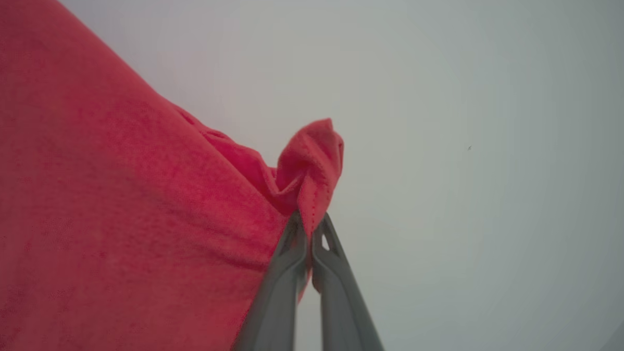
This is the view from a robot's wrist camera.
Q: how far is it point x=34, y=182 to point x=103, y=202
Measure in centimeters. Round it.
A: ~5 centimeters
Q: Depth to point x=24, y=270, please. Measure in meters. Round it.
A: ~0.16 meters
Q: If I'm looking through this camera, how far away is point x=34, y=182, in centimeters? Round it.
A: ~16 centimeters
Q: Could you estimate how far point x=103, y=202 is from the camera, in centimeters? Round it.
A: ~17 centimeters
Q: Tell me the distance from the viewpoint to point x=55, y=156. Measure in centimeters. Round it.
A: ~16 centimeters
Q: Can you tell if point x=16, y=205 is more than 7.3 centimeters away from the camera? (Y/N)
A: Y
